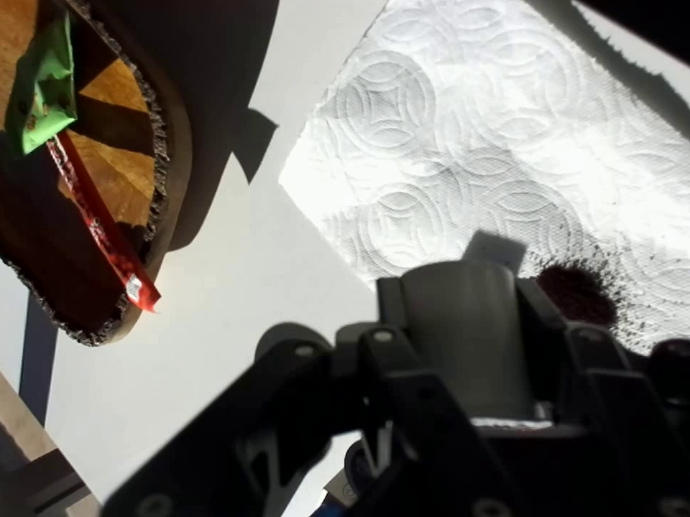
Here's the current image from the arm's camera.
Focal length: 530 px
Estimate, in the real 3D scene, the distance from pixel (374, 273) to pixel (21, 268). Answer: 33.1 centimetres.
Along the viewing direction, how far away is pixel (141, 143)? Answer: 40.5 centimetres.
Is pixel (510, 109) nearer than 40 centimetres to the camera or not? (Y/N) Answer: Y.
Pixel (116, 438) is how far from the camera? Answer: 55.3 centimetres.
